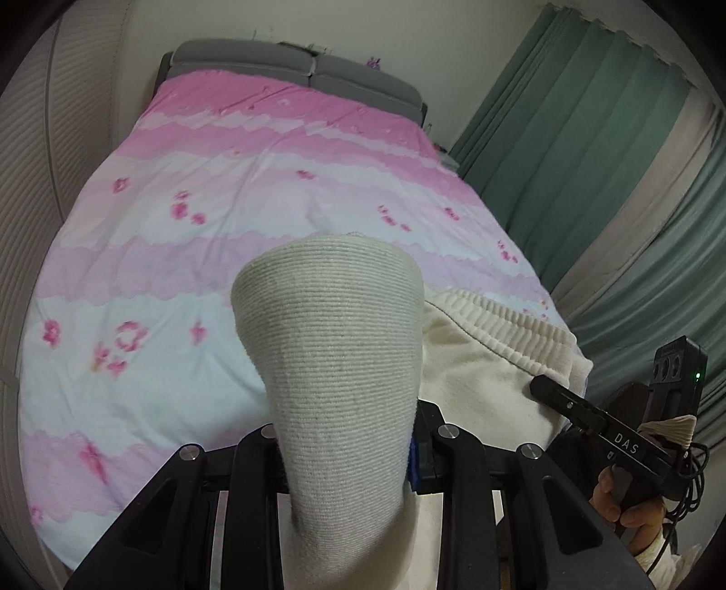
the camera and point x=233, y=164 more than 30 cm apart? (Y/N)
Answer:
Y
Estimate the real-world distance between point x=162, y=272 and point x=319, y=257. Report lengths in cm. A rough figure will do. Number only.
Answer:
50
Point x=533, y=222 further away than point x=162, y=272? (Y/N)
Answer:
Y
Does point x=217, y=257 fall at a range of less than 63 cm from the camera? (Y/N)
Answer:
Y
